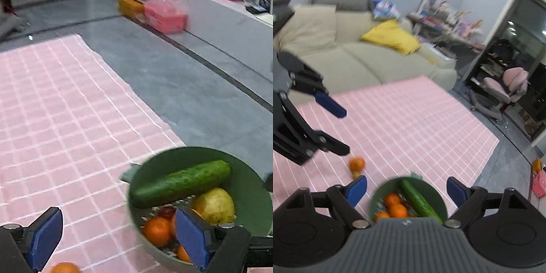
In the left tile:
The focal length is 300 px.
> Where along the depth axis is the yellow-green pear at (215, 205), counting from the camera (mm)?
396 mm.
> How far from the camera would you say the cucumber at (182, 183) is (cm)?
39.1 cm.
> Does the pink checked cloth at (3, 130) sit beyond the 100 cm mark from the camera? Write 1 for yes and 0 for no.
0
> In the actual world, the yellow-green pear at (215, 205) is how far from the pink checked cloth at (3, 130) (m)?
0.443 m.
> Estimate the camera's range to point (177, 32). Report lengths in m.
2.078 m.
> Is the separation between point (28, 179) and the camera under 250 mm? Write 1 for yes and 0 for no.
0
